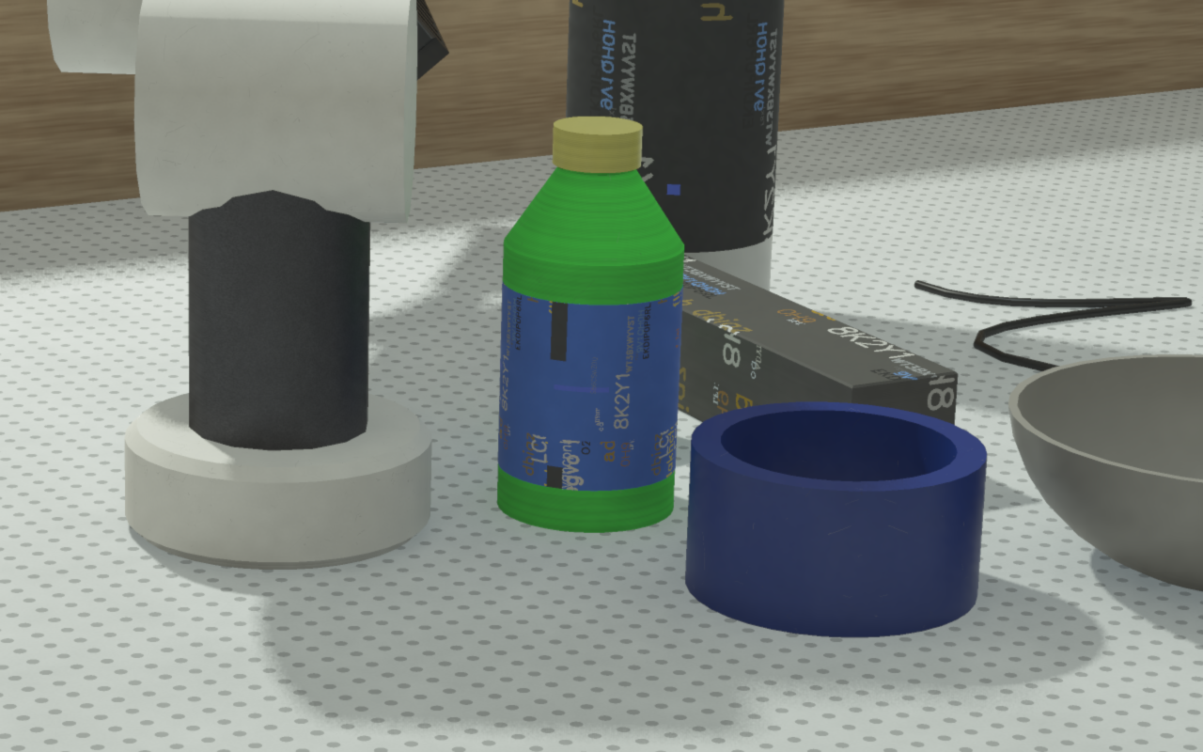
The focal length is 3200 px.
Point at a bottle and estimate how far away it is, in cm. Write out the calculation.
Location: (590, 341)
Edge pixels: (584, 532), (597, 117)
Span in the image = sqrt((597 - 584)^2 + (532 - 117)^2) = 415 px
Real span: about 14.0 cm
Depth = focal length * real span / span in the image = 3200 * 14.0 / 415 = 108.0 cm
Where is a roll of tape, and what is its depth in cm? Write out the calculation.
Location: (833, 528)
Edge pixels: (688, 513), (981, 526)
Span in the image = sqrt((981 - 688)^2 + (526 - 513)^2) = 293 px
Real span: about 9.3 cm
Depth = focal length * real span / span in the image = 3200 * 9.3 / 293 = 101.6 cm
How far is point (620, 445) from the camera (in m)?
1.076
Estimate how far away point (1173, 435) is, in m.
1.129
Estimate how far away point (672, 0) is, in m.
1.269
